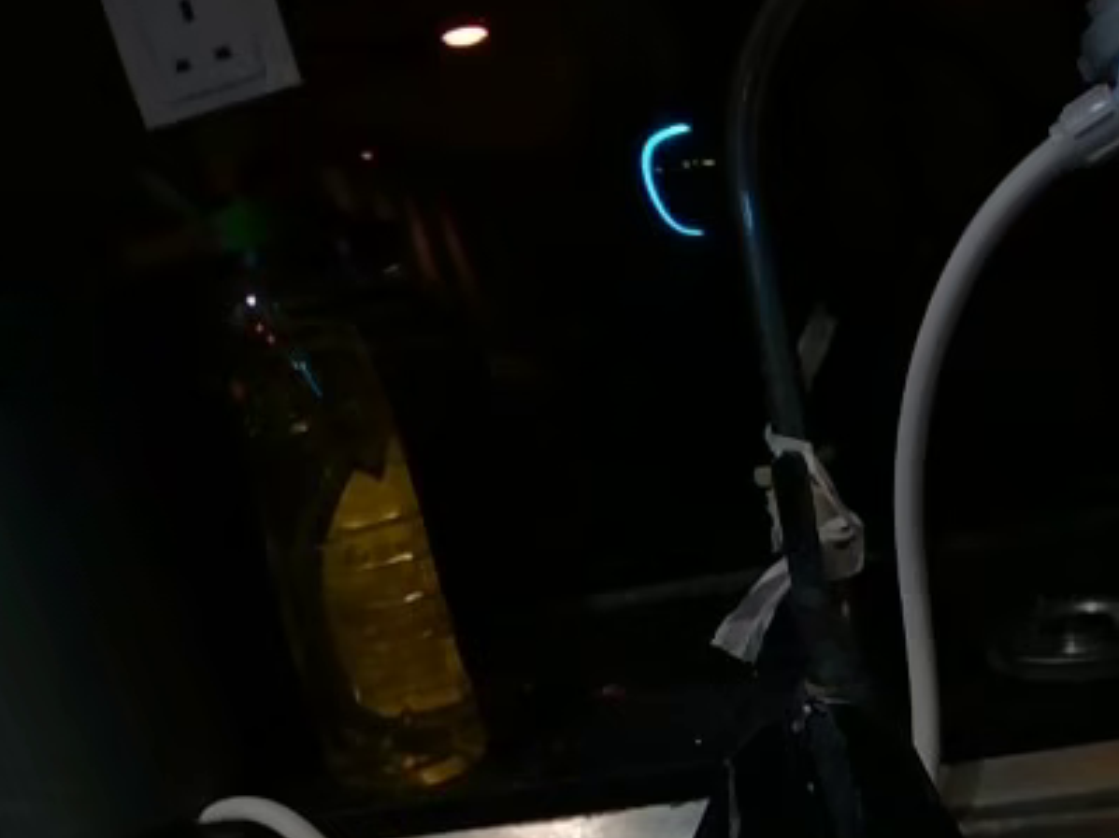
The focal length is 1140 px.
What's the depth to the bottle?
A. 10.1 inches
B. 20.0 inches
B. 20.0 inches
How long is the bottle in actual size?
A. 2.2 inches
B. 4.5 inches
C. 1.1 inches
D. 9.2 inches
D. 9.2 inches
